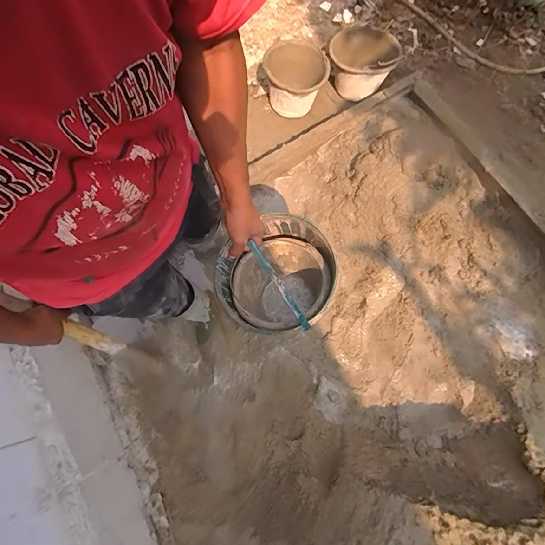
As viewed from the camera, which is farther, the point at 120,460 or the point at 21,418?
the point at 120,460

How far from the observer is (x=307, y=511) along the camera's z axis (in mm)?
1063

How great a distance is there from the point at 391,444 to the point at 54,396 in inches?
41.21

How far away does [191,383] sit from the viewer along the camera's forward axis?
1.277m

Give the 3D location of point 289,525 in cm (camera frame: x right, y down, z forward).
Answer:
(5.3, 78.9, 107.9)

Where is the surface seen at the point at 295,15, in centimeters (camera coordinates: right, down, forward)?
(11.4, -127.4, 171.5)

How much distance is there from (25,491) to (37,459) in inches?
2.93

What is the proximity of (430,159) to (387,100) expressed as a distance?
36.3 centimetres

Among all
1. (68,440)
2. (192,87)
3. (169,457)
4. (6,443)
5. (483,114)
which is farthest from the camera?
(483,114)

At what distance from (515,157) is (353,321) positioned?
3.588 feet

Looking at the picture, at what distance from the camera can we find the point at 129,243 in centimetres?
41.0

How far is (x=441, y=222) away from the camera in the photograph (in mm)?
1294

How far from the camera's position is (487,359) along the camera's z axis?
133.4cm

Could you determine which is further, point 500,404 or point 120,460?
point 500,404

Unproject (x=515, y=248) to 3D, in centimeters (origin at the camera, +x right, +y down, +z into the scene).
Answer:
(101.0, -10.0, 144.1)

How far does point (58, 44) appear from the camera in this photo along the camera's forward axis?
199 mm

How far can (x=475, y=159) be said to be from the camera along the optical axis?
55.85 inches

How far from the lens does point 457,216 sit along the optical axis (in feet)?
4.309

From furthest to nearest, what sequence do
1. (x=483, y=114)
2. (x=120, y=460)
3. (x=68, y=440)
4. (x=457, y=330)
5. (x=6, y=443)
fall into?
(x=483, y=114) > (x=457, y=330) > (x=120, y=460) > (x=68, y=440) > (x=6, y=443)

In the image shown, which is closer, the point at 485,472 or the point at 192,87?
the point at 192,87

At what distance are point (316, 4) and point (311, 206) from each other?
1114 millimetres

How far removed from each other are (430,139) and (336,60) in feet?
1.649

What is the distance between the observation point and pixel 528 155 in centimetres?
156.3
